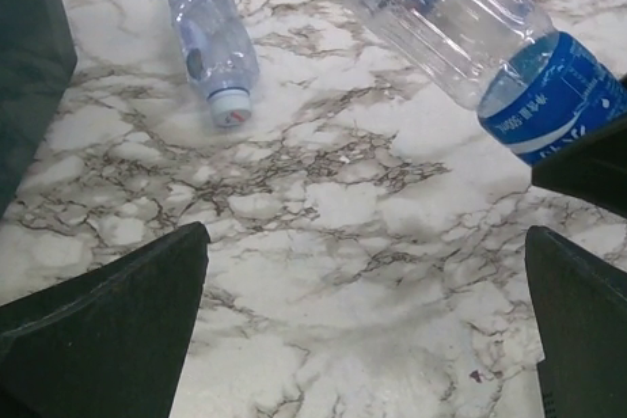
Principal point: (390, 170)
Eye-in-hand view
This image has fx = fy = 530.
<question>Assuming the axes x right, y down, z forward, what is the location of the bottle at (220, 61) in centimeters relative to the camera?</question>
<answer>-13.8, -8.9, 43.2</answer>
